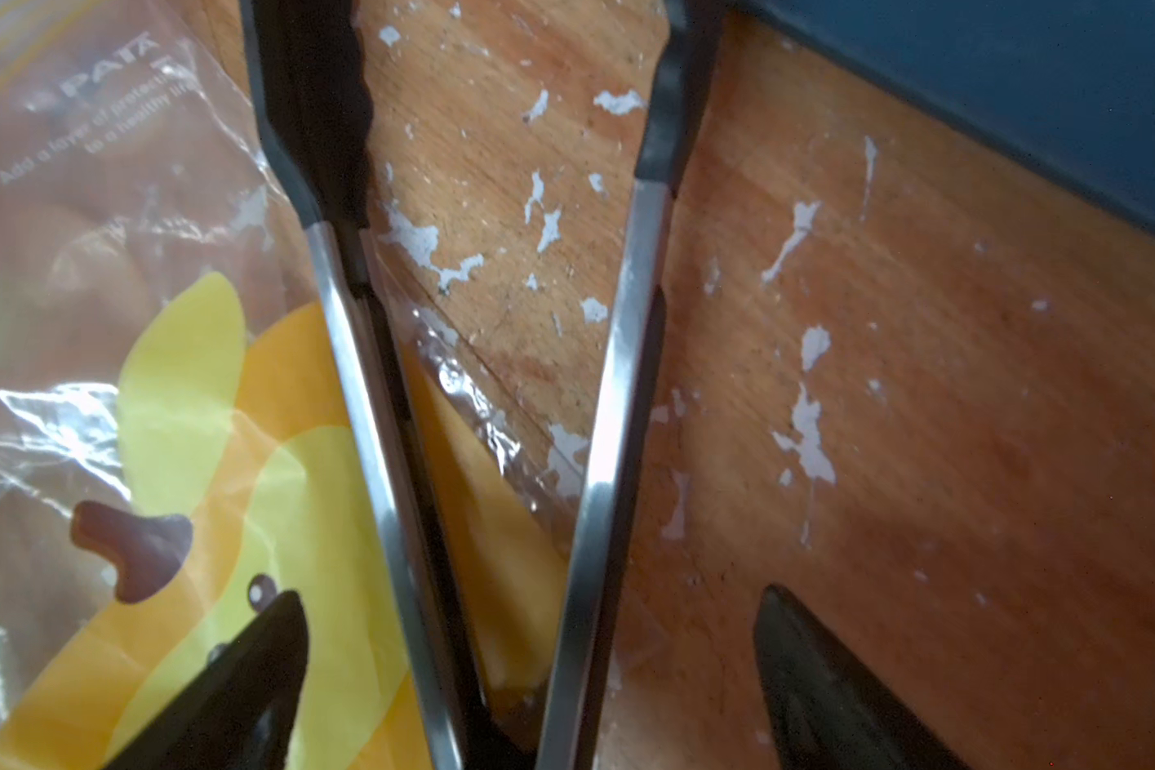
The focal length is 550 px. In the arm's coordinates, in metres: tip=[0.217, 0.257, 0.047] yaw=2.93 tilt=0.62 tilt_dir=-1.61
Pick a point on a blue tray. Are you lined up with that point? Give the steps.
Blue tray: pixel (1103, 20)
Going straight down, the gripper lands at: (554, 559)
Offset right in the image ≈ 0.125 m
Offset up in the image ≈ 0.114 m
Image right, in the arm's axes = (cos(yaw), sin(yaw)) = (cos(2.93), sin(2.93)) = (-0.978, 0.210)
Image up, in the arm's axes = (-sin(yaw), cos(yaw)) = (-0.210, -0.978)
Move = offset right × image right + offset up × image up = 0.125 × (-0.978, 0.210) + 0.114 × (-0.210, -0.978) = (-0.146, -0.085) m
Goal = tip + move = (0.217, 0.257) + (-0.146, -0.085) = (0.071, 0.172) m
Length of the move = √((-0.146)² + (-0.085)²) = 0.169 m
Lined up (within 0.02 m)? 0.169 ≥ 0.02, so no
